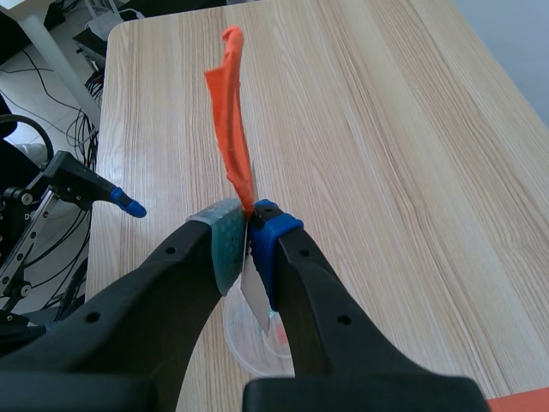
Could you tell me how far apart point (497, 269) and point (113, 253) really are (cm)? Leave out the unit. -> 43.1
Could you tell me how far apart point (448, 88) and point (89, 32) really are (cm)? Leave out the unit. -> 92.8
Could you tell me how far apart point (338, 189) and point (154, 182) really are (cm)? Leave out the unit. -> 23.5
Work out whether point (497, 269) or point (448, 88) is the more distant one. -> point (448, 88)
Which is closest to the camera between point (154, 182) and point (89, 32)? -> point (154, 182)
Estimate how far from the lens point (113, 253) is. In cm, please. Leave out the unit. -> 38.9
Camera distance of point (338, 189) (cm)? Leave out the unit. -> 41.8
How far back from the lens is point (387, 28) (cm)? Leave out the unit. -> 56.0
